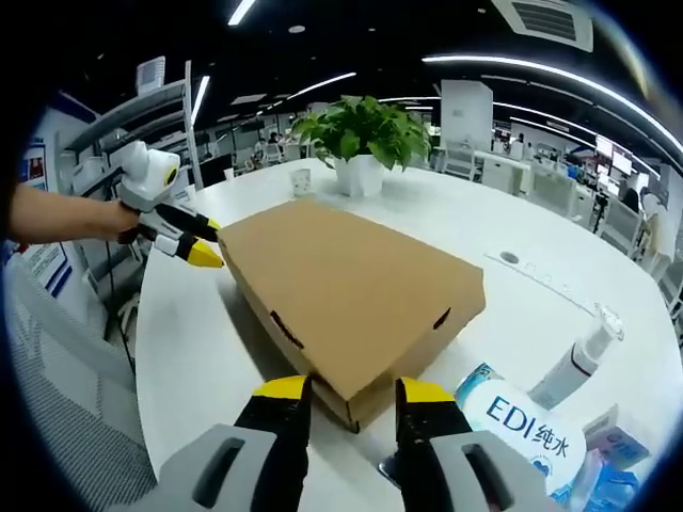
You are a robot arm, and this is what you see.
Give me the depth of the spot at column 332, row 200. A rough figure will do.
629 millimeters.
Looking at this photo, what's the depth of the spot at column 529, row 212? A rough figure will do.
568 millimeters.
From the viewpoint of this shot, is the spot at column 249, row 175 under 2000 millimeters away? (Y/N)
Y.
